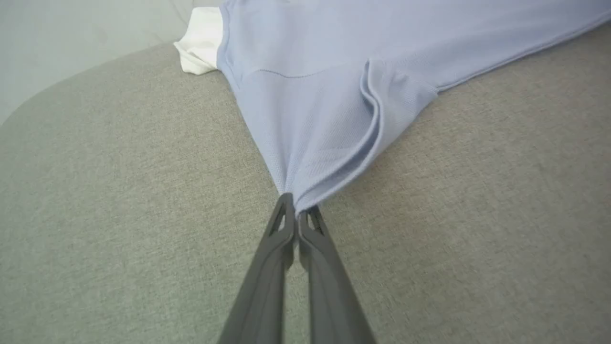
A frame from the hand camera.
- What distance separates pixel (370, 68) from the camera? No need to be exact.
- 7 inches
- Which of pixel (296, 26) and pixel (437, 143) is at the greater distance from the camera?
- pixel (296, 26)
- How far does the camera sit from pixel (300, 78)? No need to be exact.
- 8 inches
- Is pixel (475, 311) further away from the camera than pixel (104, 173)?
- nope
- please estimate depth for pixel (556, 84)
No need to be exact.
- 7 inches
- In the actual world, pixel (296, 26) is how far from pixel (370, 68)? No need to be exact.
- 4 inches
